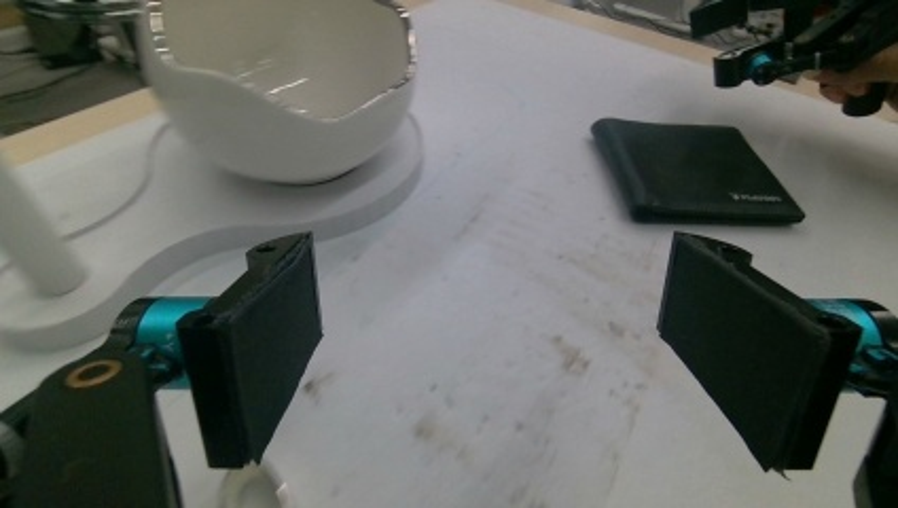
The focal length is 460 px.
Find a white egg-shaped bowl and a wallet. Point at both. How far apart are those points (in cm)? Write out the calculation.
White egg-shaped bowl: at (278, 75), depth ~ 28.5 cm
Wallet: at (693, 176), depth ~ 29.8 cm
Offset across the image ~ 27.2 cm
Depth offset = 29.8 - 28.5 = 1.3 cm
Total distance = sqrt(offset across the image**2 + depth offset**2) = sqrt(27.2**2 + 1.3**2) = 27.2 cm
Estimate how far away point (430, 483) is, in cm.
16.9
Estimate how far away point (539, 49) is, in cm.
46.1
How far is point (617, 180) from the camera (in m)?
0.30
